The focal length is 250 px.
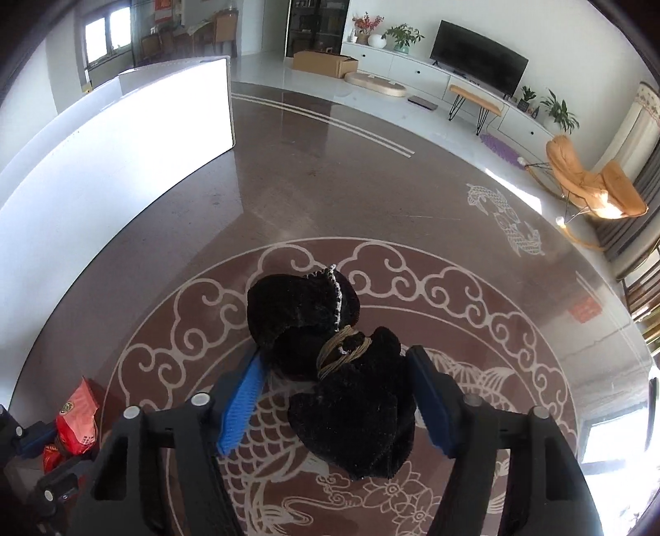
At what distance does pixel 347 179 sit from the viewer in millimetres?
216

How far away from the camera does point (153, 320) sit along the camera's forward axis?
0.13 m

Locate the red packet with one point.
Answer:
[78,416]

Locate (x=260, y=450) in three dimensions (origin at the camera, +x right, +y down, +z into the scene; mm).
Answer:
(-37, 85, 105)

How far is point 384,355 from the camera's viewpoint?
0.10 meters

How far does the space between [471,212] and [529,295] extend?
10.1 centimetres

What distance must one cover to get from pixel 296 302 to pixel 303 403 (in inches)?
1.68

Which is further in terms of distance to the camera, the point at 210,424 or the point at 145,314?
the point at 145,314

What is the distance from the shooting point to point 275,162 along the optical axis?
0.717 ft

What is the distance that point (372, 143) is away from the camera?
260 mm

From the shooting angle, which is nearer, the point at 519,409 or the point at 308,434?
the point at 308,434

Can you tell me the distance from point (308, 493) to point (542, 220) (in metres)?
0.39

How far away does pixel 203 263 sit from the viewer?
15.5 centimetres

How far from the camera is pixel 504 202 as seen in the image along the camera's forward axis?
0.811 ft

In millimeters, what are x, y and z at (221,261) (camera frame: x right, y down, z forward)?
(-75, -15, 157)

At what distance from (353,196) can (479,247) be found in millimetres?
120

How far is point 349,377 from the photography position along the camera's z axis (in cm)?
9.1

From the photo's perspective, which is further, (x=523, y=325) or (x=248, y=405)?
(x=523, y=325)

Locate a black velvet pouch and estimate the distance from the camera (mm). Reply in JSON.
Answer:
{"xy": [351, 413], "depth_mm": 84}
